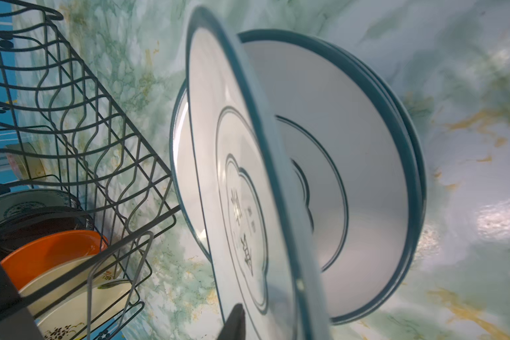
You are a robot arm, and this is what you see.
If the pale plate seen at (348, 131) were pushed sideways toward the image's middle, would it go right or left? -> left
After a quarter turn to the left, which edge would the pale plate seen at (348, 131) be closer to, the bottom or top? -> top
